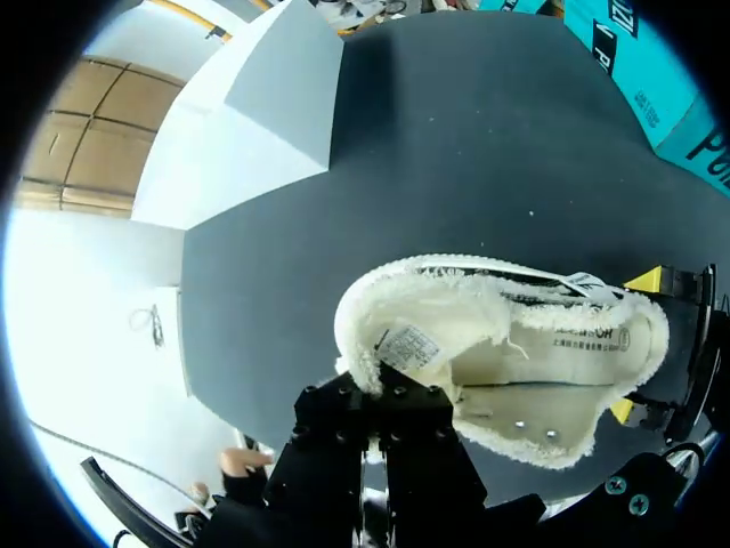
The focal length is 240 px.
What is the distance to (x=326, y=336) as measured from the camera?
0.230 meters

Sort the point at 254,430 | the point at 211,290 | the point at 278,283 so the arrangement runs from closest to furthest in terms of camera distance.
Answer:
the point at 278,283
the point at 254,430
the point at 211,290

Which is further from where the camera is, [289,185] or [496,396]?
[289,185]

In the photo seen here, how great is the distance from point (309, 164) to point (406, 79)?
0.158m

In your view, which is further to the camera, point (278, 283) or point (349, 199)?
point (278, 283)

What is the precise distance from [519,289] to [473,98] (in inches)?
7.63

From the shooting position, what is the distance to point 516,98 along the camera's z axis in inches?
6.21

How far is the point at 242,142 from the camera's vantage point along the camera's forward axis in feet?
0.525

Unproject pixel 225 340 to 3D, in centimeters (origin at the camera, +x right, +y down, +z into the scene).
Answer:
(-23.0, 8.8, 31.0)

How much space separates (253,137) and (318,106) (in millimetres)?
99

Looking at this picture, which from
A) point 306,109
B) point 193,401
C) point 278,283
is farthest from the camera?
point 193,401

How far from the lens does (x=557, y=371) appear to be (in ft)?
0.399

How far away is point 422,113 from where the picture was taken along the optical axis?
19.9 centimetres

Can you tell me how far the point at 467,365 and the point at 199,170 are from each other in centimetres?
30.5

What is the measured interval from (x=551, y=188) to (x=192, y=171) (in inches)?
13.77

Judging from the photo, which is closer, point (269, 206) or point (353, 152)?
point (353, 152)

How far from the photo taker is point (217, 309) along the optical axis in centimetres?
32.1

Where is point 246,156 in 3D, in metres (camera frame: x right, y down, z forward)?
(-0.124, -0.122, 0.185)

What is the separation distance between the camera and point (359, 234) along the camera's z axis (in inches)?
8.66

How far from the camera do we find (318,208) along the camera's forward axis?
241mm

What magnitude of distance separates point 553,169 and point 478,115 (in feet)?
0.288

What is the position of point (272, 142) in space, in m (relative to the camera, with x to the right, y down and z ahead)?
(-0.091, -0.123, 0.170)

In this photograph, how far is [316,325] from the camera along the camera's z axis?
236mm
